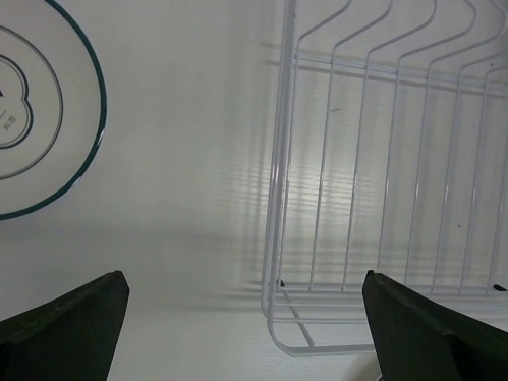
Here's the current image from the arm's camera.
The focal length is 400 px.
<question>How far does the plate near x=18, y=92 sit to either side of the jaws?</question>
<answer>0.179m left.</answer>
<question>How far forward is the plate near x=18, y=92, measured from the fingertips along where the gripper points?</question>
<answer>~0.199m.</answer>
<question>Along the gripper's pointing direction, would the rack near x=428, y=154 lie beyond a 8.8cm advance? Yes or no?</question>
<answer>Yes.</answer>
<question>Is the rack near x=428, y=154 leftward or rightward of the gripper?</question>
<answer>Right.</answer>
